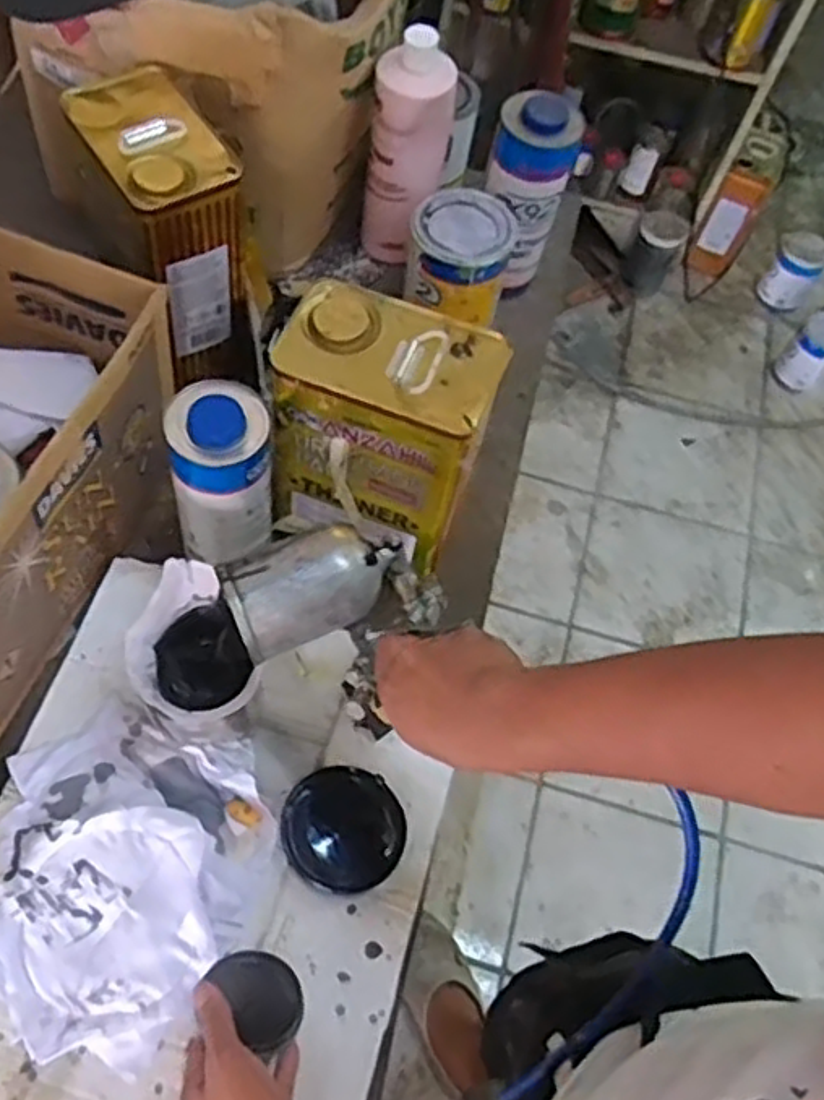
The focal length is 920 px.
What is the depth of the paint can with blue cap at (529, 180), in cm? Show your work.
Edges: (557, 90), (505, 295)
True size ≈ 21.9 cm
Apparent size = √((557 - 505)² + (295 - 90)²) = 211 px
Distance = focal length · true size / apparent size = 920 · 21.9 / 211 = 95.5 cm
